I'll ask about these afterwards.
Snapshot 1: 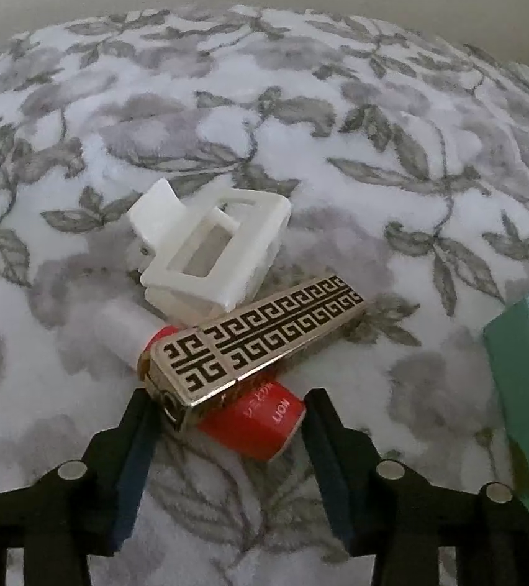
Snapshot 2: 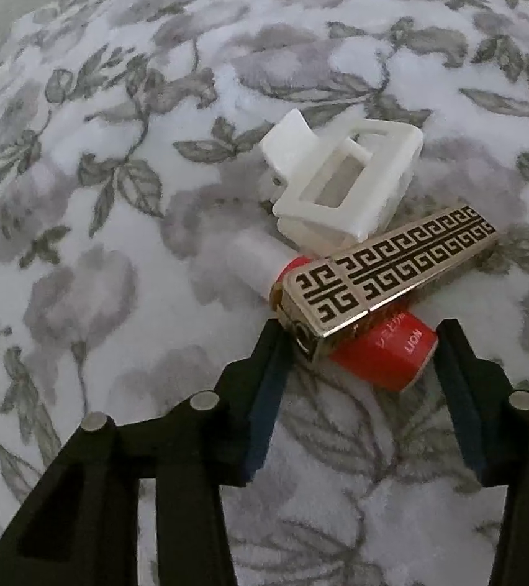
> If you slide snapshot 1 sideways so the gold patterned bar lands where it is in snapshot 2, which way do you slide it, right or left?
right
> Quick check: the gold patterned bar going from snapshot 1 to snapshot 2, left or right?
right
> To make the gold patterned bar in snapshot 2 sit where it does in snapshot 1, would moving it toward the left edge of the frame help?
yes
